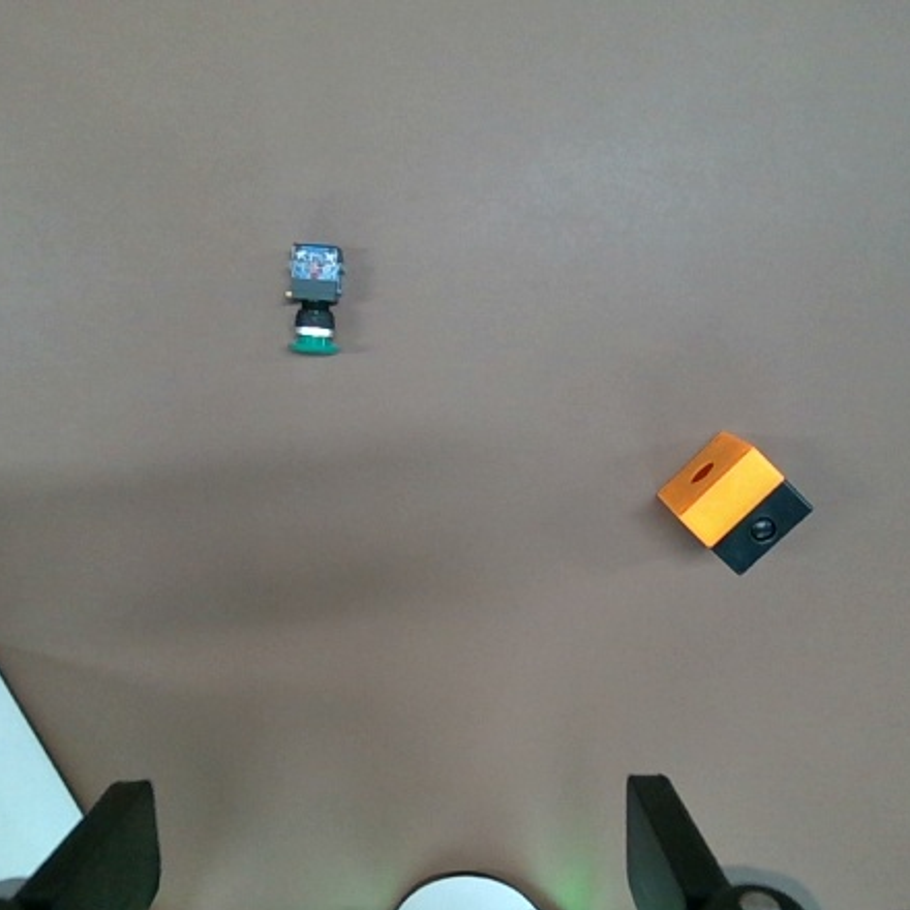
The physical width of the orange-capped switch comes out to 9cm.
